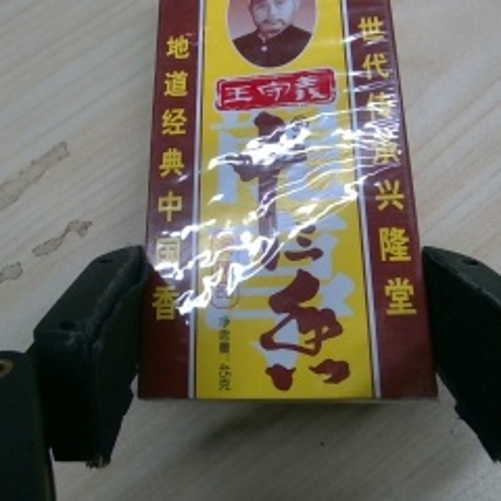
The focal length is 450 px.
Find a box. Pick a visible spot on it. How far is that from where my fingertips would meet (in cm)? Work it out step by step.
Where the fingertips would meet: pixel (280, 280), depth ≈ 11.4 cm
Box: pixel (287, 307), depth ≈ 8.3 cm
Ahead = object depth - fingertip depth = 8.3 - 11.4 = -3.1 cm
Right of the fingertips ≈ -0.1 cm
Down from the fingertips ≈ 0.3 cm
Distance = √(ahead² + right² + down²) = √((-3.1)² + (-0.1)² + 0.3²) = 3.1 cm
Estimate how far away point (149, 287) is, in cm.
8.7
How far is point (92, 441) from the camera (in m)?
0.068
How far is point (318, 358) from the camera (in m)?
0.081
